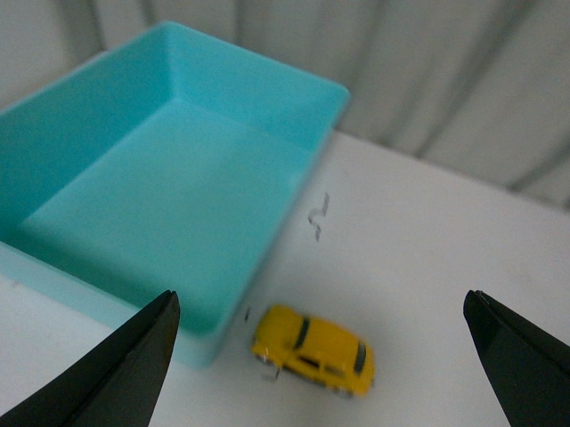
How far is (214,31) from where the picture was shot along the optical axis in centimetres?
42.6

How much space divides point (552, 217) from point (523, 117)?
0.199 metres

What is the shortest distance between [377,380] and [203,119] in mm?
385

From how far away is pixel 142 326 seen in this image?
8.1 centimetres

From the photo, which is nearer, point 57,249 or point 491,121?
point 57,249

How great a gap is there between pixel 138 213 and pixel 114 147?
0.332ft

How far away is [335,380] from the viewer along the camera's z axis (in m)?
0.274

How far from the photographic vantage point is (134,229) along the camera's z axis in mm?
368

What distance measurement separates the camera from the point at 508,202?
51.8 cm

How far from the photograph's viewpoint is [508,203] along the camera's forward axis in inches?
20.40

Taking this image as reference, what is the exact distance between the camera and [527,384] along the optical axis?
79mm

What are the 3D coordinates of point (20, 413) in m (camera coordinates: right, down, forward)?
(-0.044, 0.033, 0.059)

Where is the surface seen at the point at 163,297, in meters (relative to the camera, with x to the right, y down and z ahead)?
(-0.032, 0.021, 0.092)

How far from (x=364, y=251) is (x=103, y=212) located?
0.291m

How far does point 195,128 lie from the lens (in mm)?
483

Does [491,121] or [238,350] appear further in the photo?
[491,121]
